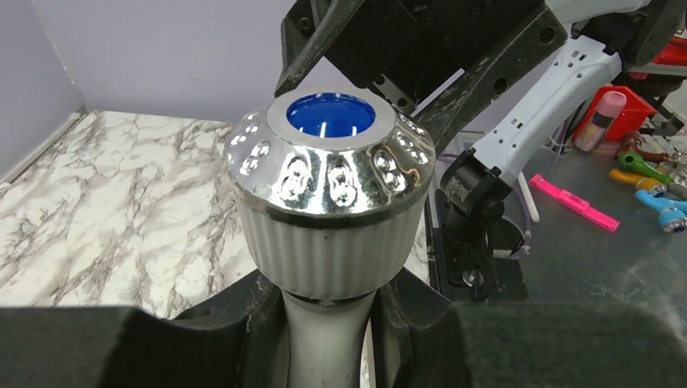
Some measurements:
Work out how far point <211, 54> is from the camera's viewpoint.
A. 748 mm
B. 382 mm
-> A.
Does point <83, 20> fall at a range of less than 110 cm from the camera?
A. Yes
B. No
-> A.
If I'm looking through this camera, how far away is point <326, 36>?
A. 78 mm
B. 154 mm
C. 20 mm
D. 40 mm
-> B.
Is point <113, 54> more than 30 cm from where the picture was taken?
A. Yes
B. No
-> A.
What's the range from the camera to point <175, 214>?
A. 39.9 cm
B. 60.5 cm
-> B.
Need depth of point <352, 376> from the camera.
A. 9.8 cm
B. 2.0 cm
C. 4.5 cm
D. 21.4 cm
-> A.
